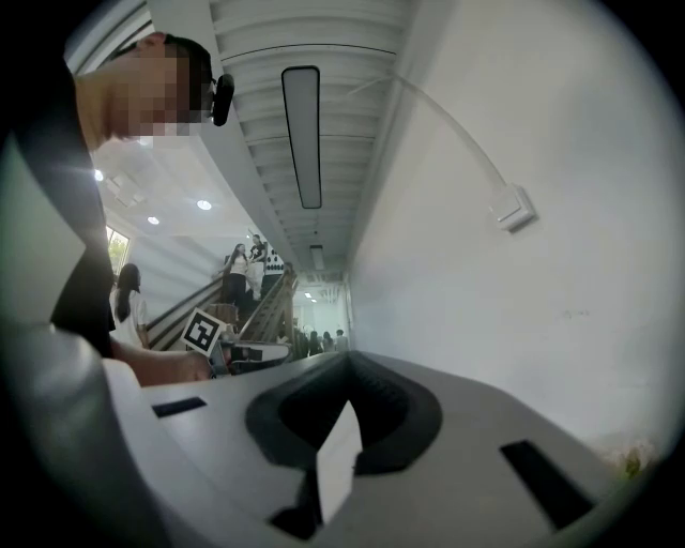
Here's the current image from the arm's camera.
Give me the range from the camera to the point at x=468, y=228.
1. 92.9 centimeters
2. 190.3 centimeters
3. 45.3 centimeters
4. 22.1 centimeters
3
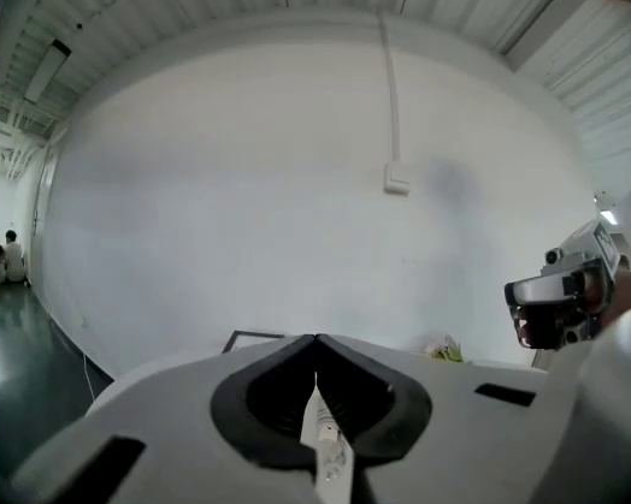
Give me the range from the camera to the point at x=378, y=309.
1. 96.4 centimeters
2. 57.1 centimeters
2
